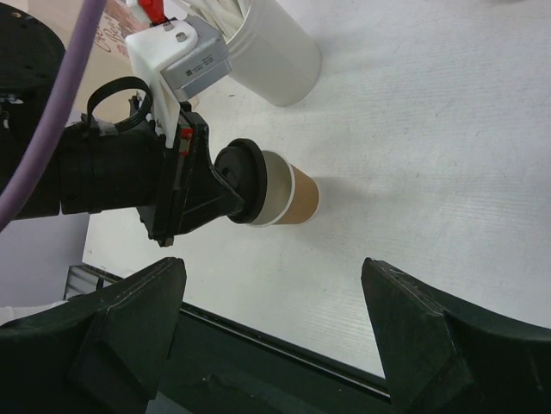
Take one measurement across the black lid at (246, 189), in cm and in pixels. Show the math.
Real size ≈ 8.3 cm
Edges: (233, 141), (255, 218)
Apparent size = √((255 - 233)² + (218 - 141)²) = 80 px
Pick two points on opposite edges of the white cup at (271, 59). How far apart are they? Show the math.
Real size ≈ 9.8 cm
Edges: (251, 90), (296, 22)
Apparent size = √((296 - 251)² + (90 - 22)²) = 82 px
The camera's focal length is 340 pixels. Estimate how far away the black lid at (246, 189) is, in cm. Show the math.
Distance = focal length × real size / apparent size = 340 × 8.3 / 80 = 35.3 cm
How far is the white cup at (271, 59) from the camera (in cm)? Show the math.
Distance = focal length × real size / apparent size = 340 × 9.8 / 82 = 40.6 cm
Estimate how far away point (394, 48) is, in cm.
40.2
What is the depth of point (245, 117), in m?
0.527
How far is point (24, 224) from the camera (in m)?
0.701
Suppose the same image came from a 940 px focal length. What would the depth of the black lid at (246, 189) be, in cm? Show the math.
Distance = focal length × real size / apparent size = 940 × 8.3 / 80 = 97.5 cm
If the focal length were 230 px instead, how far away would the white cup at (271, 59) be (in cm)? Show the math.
Distance = focal length × real size / apparent size = 230 × 9.8 / 82 = 27.5 cm
